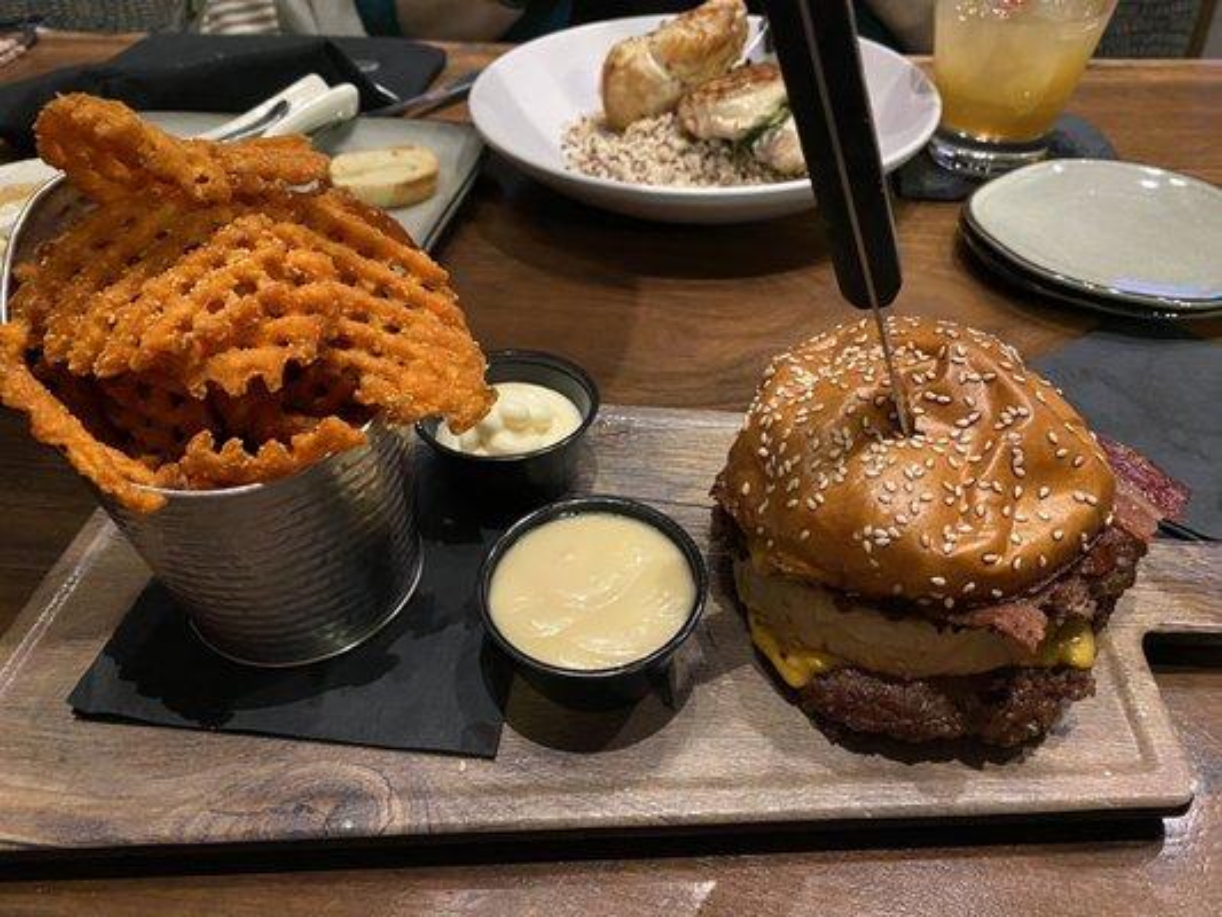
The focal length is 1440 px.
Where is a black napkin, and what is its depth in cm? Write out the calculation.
Location: (335, 693)
Endpoints: (69, 702), (482, 633)
Size in the image = √((482 − 69)² + (702 − 633)²) = 419 px
Physical size ≈ 13.0 cm
Distance = focal length × physical size ÷ size in the image = 1440 × 13.0 ÷ 419 = 44.7 cm
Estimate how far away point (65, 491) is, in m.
0.520
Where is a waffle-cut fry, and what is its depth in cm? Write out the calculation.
Location: (161, 157)
Endpoints: (35, 136), (324, 177)
Size in the image = √((324 − 35)² + (177 − 136)²) = 292 px
Physical size ≈ 8.3 cm
Distance = focal length × physical size ÷ size in the image = 1440 × 8.3 ÷ 292 = 40.9 cm
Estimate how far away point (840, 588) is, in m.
0.422
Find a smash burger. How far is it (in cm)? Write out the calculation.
Location: (929, 533)
Endpoints: (760, 386), (1090, 675)
Size in the image = √((1090 − 760)² + (675 − 386)²) = 439 px
Physical size ≈ 12.9 cm
Distance = focal length × physical size ÷ size in the image = 1440 × 12.9 ÷ 439 = 42.3 cm
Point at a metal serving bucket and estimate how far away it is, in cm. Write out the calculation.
Location: (290, 553)
Endpoints: (161, 581), (416, 528)
Size in the image = √((416 − 161)² + (581 − 528)²) = 260 px
Physical size ≈ 7.8 cm
Distance = focal length × physical size ÷ size in the image = 1440 × 7.8 ÷ 260 = 43.2 cm
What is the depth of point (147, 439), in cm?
40.6
